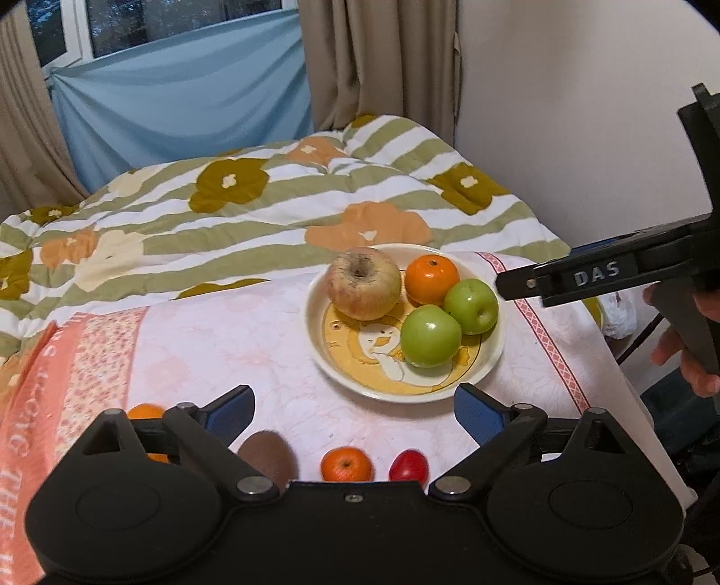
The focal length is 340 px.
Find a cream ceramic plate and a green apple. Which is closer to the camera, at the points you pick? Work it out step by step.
Cream ceramic plate: at (361, 354), depth ≈ 31.9 cm
Green apple: at (431, 336), depth ≈ 27.2 cm
Compare the depths: 27.2 < 31.9
Answer: green apple
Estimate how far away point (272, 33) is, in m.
0.993
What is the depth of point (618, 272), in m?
0.116
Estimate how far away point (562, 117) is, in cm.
73.0
